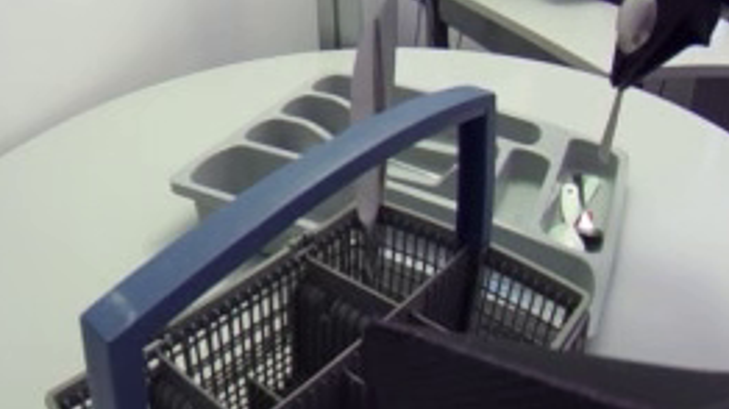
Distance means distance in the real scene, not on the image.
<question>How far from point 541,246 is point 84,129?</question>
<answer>564 mm.</answer>
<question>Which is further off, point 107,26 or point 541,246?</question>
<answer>Point 107,26.</answer>
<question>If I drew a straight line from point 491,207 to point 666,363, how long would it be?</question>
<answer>217 mm.</answer>
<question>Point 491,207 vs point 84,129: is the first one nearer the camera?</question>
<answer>Yes.</answer>
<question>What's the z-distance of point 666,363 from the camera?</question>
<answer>418 mm.</answer>
